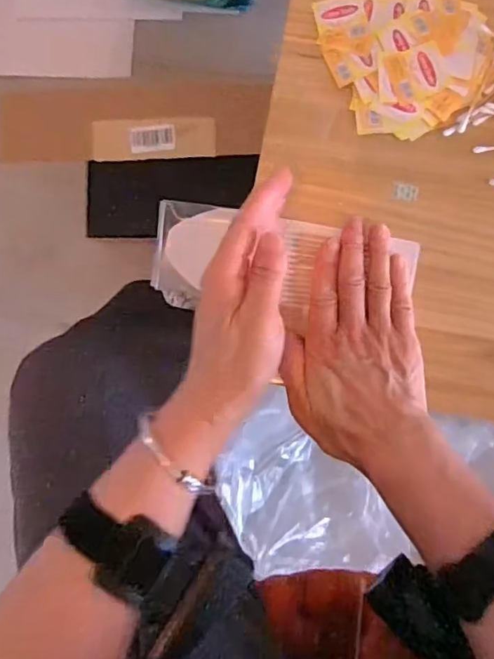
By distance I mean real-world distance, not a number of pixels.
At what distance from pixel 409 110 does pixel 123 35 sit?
91.0 centimetres

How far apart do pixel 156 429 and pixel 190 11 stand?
1.01 metres

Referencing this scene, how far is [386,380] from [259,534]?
511mm

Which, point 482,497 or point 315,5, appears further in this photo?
point 315,5

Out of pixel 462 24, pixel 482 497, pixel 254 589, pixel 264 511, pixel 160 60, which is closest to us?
pixel 482 497

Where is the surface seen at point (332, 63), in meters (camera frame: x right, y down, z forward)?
(0.069, -0.213, 0.405)

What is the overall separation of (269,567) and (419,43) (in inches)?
26.89

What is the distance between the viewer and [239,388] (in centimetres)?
32.6

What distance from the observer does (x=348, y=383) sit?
37.6 centimetres

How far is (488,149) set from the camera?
1.289 ft

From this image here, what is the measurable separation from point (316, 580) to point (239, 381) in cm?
27.6

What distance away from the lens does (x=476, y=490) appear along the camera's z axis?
33.5 centimetres

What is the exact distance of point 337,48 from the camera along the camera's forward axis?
404mm

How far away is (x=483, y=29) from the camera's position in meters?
0.38

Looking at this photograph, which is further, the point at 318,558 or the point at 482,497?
the point at 318,558

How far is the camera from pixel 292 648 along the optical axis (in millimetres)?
488

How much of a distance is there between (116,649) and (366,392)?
19.8 cm

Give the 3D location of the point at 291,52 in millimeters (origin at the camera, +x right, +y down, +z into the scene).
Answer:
(36, -224, 411)

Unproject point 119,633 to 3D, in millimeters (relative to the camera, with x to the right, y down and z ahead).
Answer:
(-65, 160, 335)

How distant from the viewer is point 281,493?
847 mm

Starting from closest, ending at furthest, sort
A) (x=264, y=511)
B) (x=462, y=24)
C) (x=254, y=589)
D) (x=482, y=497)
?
(x=482, y=497) → (x=462, y=24) → (x=254, y=589) → (x=264, y=511)

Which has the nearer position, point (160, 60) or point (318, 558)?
point (318, 558)

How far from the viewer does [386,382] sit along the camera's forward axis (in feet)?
1.24
